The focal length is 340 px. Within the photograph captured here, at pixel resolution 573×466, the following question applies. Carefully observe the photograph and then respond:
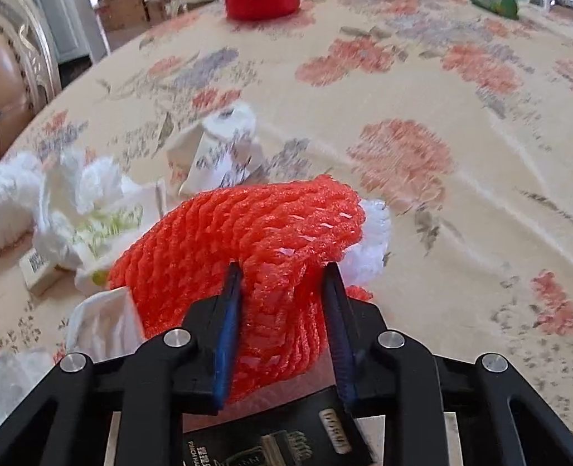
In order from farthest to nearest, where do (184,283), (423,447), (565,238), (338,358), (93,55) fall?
(93,55) → (565,238) → (184,283) → (338,358) → (423,447)

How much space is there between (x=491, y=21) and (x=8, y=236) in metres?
0.786

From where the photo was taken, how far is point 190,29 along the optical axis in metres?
0.509

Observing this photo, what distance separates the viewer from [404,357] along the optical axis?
73 mm

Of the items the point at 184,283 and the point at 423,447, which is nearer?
the point at 423,447

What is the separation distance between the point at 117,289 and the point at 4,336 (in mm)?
169

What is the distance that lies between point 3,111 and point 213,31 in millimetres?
406

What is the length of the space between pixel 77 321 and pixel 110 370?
0.051 meters

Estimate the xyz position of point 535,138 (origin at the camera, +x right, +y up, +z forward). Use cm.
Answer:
(24.9, 8.5, 26.7)

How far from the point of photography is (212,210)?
5.05 inches

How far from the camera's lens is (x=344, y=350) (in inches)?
3.18

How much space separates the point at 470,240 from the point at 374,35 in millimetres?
360

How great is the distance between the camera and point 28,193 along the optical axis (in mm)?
220

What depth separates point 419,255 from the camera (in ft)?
0.681

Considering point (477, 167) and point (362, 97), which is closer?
point (477, 167)

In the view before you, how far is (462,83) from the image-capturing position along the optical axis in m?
0.331

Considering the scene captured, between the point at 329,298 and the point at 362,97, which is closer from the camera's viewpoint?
the point at 329,298

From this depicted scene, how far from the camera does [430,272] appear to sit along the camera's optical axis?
0.657 feet

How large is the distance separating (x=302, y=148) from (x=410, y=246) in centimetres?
12.5

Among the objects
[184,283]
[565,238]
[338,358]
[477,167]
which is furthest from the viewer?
[477,167]

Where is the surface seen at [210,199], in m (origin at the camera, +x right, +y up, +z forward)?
(-0.029, 0.013, 0.131)

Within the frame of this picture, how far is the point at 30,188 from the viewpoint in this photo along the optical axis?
0.734ft

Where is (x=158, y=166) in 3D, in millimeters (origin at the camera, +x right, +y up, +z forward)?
(-113, 56, 284)
